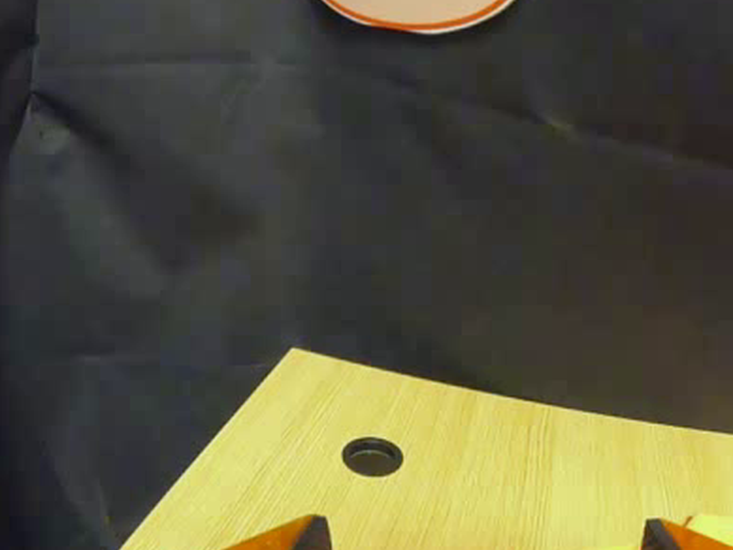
> In this picture, how far from the camera is the point at (x=722, y=98)? In cm, please. Number only.
41.0
> Camera distance of the point at (x=228, y=396)? In cm, please. Number only.
71.2
> Range to the point at (x=291, y=161)? In cm, please. Number only.
59.1
> What's the range from the camera to the point at (x=178, y=306)? In cm, please. Number only.
66.0
> Depth estimate for the point at (x=213, y=336), please. In cm, please. Number only.
67.8
> Is the point at (x=40, y=291) less than 100 centimeters away from where the picture was taken? Return a boolean.
True
> distance from camera to the point at (x=362, y=157)? In cm, please. Number only.
56.0
> If you measured straight from the point at (x=362, y=157) to the point at (x=178, y=306) with a ruler, what would you get? In cm, please. Number only.
28.4
